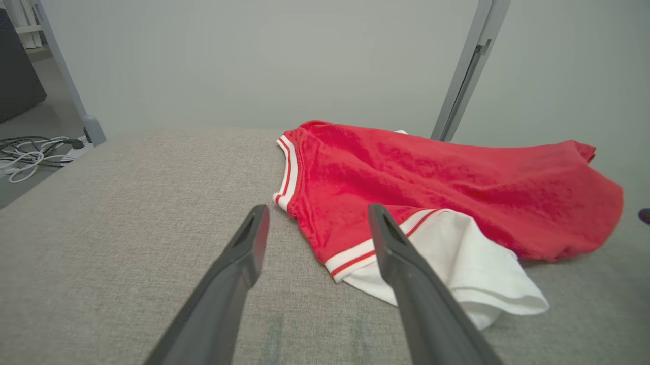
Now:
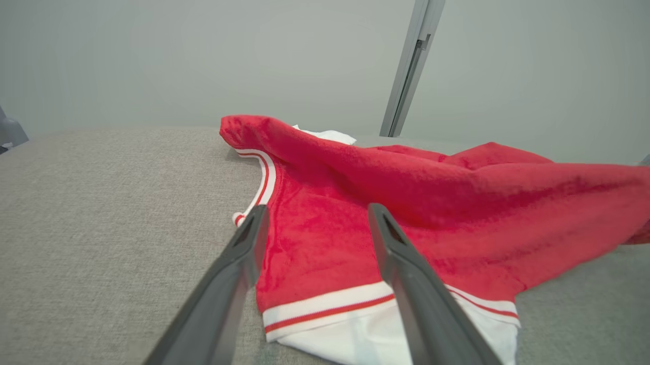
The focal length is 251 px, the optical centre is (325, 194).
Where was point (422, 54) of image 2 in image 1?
[481, 58]
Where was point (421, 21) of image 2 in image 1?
[481, 27]
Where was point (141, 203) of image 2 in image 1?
[231, 197]
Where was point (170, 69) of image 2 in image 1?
[233, 74]
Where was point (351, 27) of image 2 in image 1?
[409, 33]
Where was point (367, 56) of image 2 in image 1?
[423, 61]
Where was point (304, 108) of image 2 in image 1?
[356, 112]
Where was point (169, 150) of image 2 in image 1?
[246, 150]
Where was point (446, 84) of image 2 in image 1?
[505, 90]
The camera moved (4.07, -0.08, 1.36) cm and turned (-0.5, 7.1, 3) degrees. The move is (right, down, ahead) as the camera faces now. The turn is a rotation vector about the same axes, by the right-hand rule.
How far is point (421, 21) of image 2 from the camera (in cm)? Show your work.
Same point in image 1: (481, 27)
Lens distortion: too large to triangulate
Depth by eye ≈ 55.8 cm
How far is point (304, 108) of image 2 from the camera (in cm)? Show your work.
Same point in image 1: (356, 112)
Lens distortion: small
Corrected for the turn = (356, 112) rotated by (0.5, -7.1, -3) degrees = (320, 109)
Shift in x = 320 − 304 = 16 px
Pixels from centre = 320 − 325 = -5 px
Depth = (focal length × move right − pixels from centre × move ahead) ÷ shift = (251 × 4.07 − (-5) × 1.36) ÷ 16 = (1021.57 − (-6.8)) ÷ 16 = 1028.37 ÷ 16 = 64.3 cm
